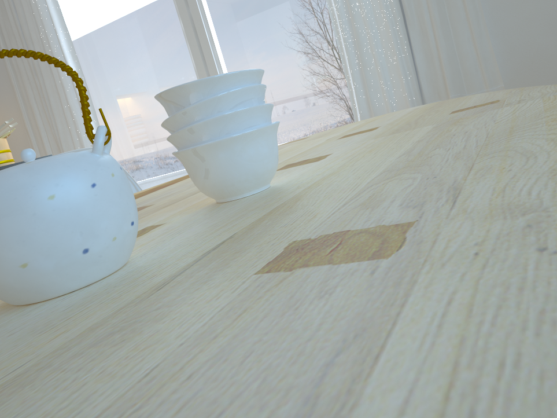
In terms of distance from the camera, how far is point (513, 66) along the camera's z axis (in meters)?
2.46

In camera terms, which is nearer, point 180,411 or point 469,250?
point 180,411

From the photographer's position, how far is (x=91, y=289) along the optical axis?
1.36 feet

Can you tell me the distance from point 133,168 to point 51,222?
3.60 metres

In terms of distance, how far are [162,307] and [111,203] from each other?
0.15 metres

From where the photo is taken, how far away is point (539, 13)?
2346mm

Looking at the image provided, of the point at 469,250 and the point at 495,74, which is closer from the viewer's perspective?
the point at 469,250

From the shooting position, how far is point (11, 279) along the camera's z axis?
40 centimetres

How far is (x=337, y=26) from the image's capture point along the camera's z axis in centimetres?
275

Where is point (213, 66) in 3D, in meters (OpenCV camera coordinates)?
(-0.42, -0.92, 3.27)

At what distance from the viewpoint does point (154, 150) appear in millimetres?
3718

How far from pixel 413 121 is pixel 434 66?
65.7 inches

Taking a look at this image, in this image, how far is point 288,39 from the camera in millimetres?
3025

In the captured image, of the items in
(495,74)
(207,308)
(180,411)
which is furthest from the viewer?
(495,74)

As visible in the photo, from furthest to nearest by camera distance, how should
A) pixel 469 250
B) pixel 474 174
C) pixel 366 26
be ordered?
1. pixel 366 26
2. pixel 474 174
3. pixel 469 250

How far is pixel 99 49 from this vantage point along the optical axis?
368 centimetres

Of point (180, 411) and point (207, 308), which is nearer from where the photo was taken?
point (180, 411)

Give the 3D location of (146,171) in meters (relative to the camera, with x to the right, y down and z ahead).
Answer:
(-0.99, -0.28, 3.81)

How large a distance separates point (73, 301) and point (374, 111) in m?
2.48

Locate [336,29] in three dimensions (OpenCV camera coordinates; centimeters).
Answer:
(32, -99, 276)

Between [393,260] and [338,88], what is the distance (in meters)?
2.82

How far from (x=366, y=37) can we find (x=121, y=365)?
2.64 metres

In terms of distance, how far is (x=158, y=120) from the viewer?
3624mm
